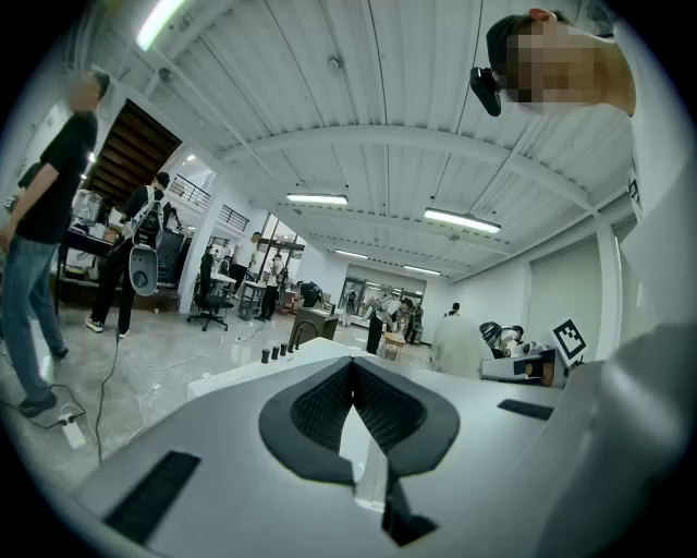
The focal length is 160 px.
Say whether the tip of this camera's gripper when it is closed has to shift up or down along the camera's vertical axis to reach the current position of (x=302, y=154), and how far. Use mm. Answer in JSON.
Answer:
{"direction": "up", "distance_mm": 1896}

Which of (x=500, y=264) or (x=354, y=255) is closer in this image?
(x=500, y=264)

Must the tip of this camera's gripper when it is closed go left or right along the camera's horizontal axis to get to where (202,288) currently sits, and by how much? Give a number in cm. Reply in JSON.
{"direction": "left", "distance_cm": 223.0}

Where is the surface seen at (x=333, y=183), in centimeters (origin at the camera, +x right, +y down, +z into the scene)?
(-31.4, -166.3, 258.6)

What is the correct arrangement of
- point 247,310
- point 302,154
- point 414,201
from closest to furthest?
1. point 302,154
2. point 414,201
3. point 247,310

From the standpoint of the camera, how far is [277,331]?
316.8 centimetres

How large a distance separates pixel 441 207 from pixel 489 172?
3.373ft

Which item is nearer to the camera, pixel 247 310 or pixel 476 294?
pixel 247 310

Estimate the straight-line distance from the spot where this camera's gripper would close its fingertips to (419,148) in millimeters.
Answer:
2274

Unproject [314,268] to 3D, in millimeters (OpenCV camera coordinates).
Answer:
(-1231, -395, 5277)

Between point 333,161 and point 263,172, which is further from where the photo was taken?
point 263,172

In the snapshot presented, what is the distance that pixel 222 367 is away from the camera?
1400mm

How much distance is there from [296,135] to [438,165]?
70.26 inches

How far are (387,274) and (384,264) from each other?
1.044 ft

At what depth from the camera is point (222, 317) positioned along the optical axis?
2518mm

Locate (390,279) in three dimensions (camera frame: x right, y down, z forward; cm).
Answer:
(118.5, -3.9, 505.7)

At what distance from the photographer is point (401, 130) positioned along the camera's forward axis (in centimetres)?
130.1

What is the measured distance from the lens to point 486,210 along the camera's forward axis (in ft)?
6.938

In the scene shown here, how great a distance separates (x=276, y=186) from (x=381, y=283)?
3839 millimetres

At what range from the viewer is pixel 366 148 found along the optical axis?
1.743m

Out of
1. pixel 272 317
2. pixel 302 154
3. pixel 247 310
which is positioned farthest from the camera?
pixel 272 317

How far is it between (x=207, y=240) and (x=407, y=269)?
5.061 meters

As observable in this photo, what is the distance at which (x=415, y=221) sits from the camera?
3095mm

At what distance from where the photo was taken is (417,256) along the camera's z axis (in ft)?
15.888

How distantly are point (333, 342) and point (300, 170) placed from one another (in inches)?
105.91

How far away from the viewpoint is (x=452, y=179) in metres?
1.815

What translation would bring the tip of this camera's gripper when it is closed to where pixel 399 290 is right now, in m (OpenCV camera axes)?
(1.439, 0.244, 4.887)
